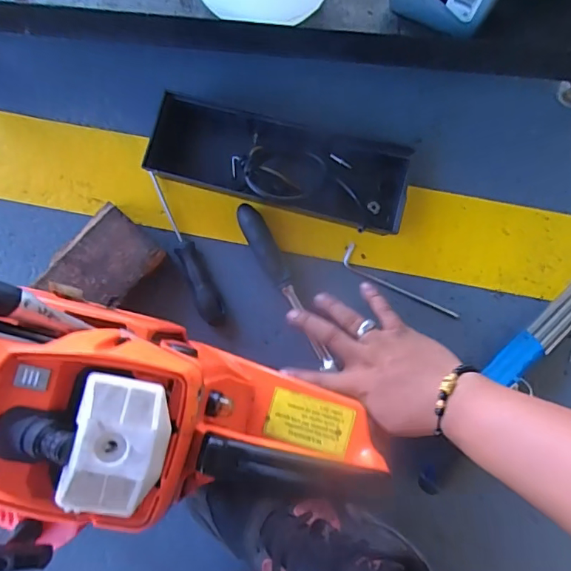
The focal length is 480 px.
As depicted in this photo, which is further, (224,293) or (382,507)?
(224,293)

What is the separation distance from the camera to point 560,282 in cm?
54.4

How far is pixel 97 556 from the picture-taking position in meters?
0.513

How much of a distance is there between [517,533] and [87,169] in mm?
622

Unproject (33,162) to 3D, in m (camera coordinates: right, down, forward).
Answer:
(-0.290, -0.142, 0.558)

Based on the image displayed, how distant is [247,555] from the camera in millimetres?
431

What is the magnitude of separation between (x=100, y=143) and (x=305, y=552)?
1.578 feet

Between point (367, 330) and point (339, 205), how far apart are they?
6.38 inches

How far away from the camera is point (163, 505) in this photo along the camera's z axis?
0.330m

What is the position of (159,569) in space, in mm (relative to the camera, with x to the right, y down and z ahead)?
(-134, 302, 515)

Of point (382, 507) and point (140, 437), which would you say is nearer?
point (140, 437)

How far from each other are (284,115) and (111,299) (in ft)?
0.905

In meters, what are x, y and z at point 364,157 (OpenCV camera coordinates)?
(0.090, -0.147, 0.554)

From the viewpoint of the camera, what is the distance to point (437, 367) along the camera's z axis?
429 mm

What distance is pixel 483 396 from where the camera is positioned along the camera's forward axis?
1.253 feet

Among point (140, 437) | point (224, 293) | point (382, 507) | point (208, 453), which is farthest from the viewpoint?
point (224, 293)

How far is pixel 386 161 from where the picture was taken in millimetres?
554

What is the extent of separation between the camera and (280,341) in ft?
1.749

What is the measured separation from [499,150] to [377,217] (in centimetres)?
17.3

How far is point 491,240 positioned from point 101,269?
431 millimetres

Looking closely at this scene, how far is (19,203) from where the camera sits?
55.4cm

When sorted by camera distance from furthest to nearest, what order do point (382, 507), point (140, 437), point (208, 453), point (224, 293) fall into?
point (224, 293) → point (382, 507) → point (208, 453) → point (140, 437)
